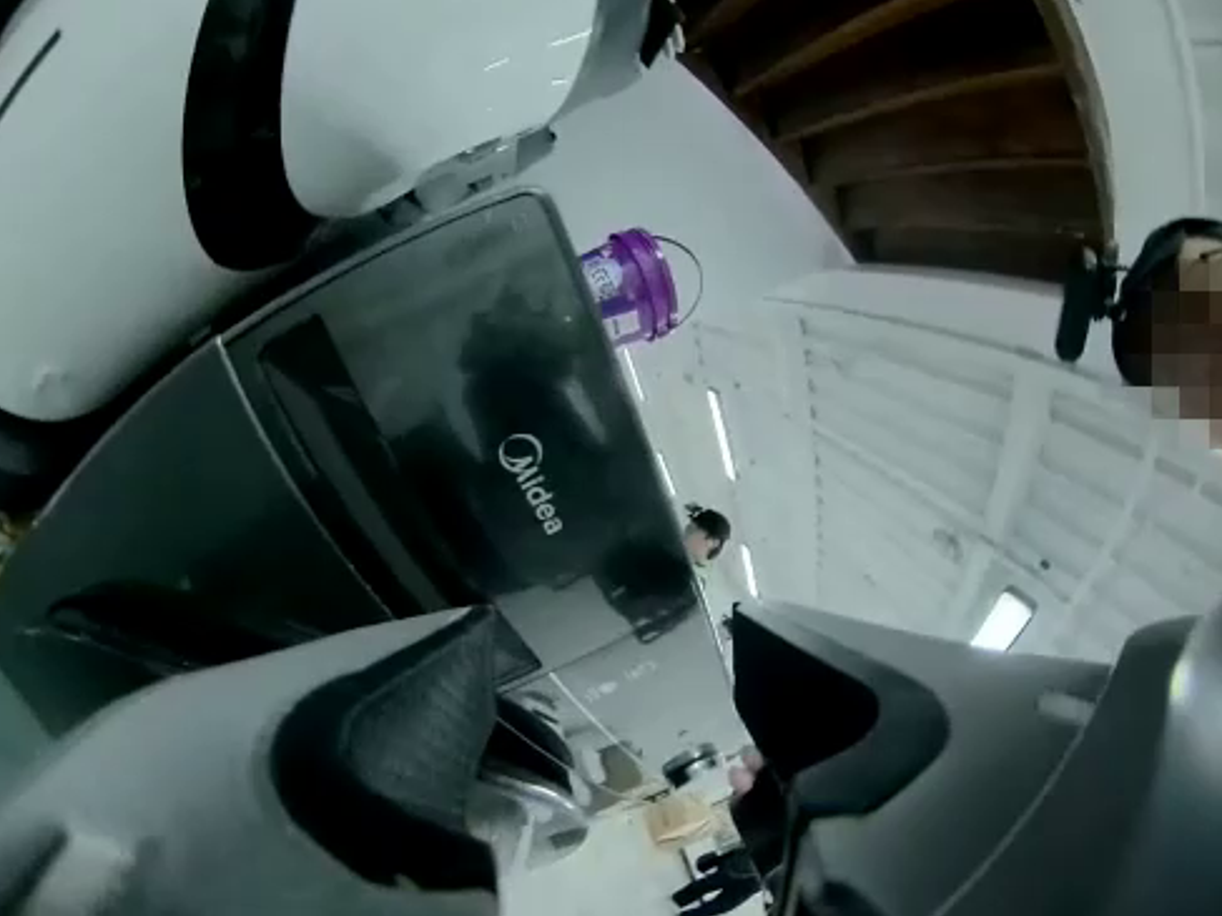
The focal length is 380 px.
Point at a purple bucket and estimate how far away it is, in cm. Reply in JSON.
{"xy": [628, 272], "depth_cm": 46.8}
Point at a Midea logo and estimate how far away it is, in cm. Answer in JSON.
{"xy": [520, 455], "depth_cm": 14.1}
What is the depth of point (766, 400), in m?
3.460
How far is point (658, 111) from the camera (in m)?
1.250
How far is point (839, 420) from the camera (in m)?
2.571
